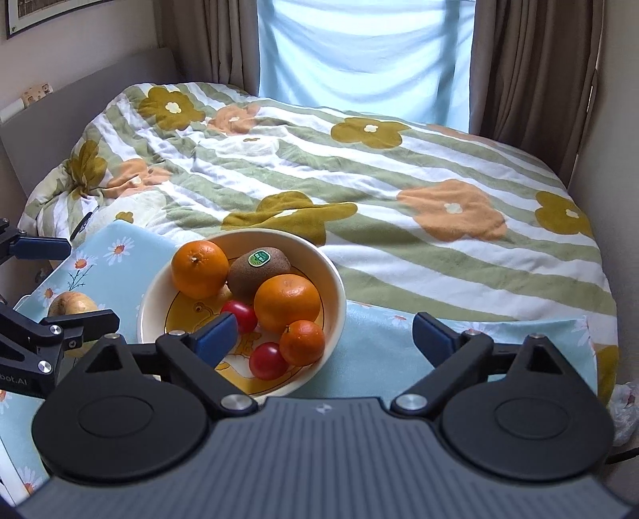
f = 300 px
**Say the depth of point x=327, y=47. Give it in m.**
1.250

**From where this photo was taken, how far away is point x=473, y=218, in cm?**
65.5

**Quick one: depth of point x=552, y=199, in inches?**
28.6

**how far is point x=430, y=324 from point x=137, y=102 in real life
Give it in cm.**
139.2

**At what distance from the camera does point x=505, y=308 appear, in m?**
0.467

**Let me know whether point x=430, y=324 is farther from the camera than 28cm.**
No

